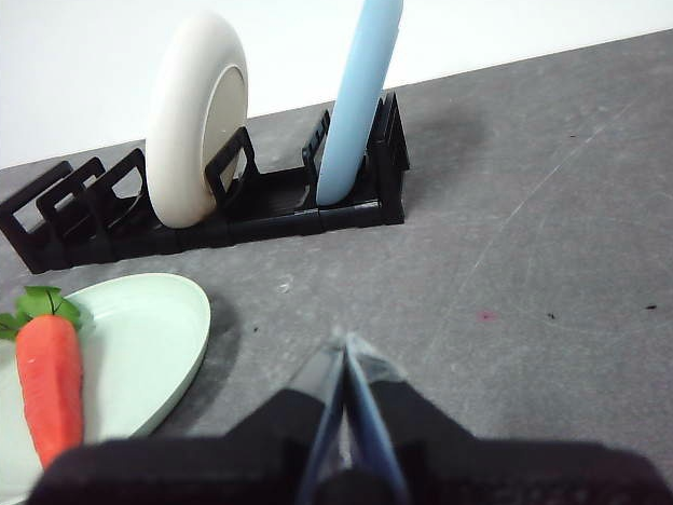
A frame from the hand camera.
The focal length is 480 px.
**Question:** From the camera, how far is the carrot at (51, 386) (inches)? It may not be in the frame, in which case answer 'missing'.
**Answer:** 12.0

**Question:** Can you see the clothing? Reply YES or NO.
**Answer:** NO

